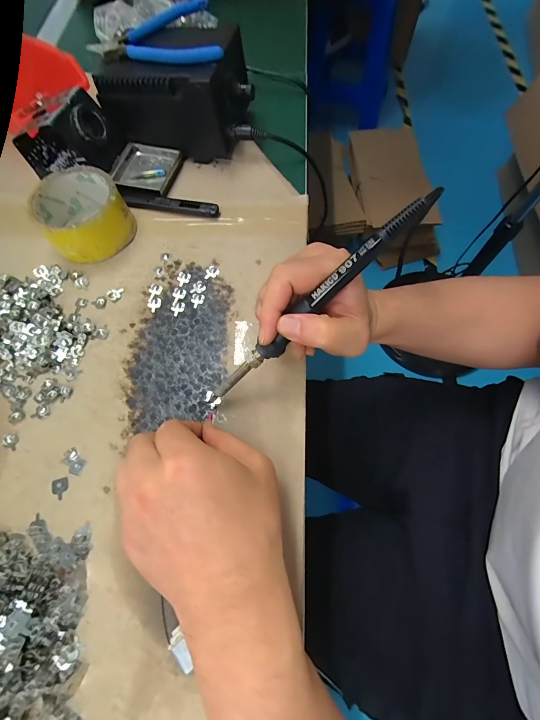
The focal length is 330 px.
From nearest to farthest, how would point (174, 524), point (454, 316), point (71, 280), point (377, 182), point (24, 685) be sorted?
point (174, 524)
point (24, 685)
point (454, 316)
point (71, 280)
point (377, 182)

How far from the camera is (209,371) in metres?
0.303

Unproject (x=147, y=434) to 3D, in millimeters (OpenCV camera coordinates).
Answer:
(-85, 52, 230)

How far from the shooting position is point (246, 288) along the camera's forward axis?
33.7 centimetres

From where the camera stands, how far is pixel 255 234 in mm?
359

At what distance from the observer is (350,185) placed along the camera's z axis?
46.20 inches

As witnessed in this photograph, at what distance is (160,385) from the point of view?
299 millimetres

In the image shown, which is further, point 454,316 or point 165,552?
point 454,316

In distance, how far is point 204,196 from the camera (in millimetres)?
380

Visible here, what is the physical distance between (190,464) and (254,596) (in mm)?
74

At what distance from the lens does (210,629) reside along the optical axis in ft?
0.553

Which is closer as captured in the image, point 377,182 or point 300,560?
point 300,560

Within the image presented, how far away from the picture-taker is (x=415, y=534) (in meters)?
0.383

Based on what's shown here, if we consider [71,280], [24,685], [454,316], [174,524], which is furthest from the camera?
[71,280]

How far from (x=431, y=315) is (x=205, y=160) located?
1.051ft

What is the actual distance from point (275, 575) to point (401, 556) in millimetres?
271

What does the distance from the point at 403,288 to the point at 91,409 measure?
1.017ft

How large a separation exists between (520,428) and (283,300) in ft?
1.076

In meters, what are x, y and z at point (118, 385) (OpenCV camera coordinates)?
(-0.137, 0.023, 0.300)

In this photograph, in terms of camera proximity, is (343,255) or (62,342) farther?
(62,342)

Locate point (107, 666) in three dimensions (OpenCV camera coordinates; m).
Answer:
(-0.109, 0.205, 0.223)

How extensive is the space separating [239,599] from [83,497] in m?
0.162

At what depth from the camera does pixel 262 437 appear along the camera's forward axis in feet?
0.909
